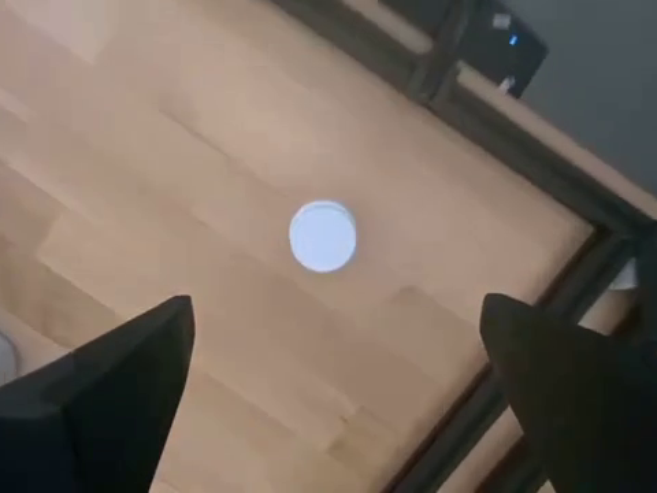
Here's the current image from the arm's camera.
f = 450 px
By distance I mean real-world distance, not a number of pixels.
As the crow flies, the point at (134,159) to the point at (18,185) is 9 centimetres.
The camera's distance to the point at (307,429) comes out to 33 centimetres.
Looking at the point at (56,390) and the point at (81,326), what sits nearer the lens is the point at (56,390).
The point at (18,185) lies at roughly 29 centimetres from the camera.
